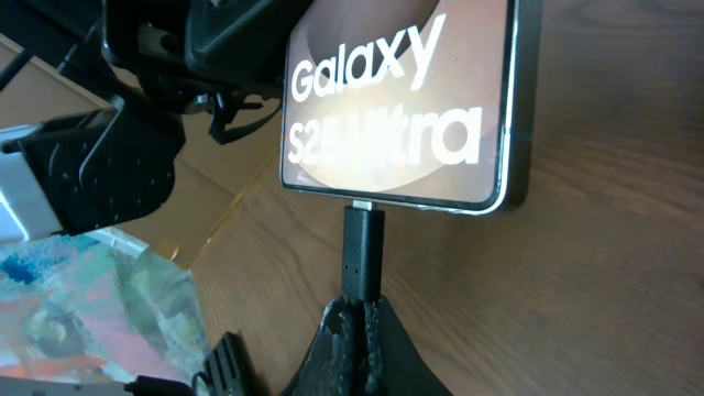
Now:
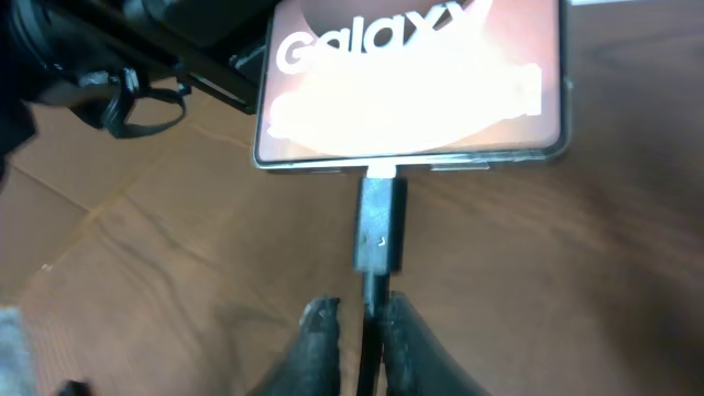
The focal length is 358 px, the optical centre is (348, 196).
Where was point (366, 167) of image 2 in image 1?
moved
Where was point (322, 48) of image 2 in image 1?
moved
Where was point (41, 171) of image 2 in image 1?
[200, 163]
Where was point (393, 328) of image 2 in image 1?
on the gripper
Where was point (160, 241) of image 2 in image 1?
[288, 221]
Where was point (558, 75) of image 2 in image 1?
moved
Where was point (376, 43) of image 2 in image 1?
moved
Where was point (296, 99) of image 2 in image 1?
moved
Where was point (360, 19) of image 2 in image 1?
moved
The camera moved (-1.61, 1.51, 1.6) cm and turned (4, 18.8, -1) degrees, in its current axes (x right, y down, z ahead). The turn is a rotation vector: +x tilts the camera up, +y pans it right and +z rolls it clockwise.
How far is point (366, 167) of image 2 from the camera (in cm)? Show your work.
Same point in image 1: it moved, so can't triangulate
Estimated depth ≈ 8.5 cm
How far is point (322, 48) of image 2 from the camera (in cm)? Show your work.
Same point in image 1: it moved, so can't triangulate
Estimated depth ≈ 9.5 cm
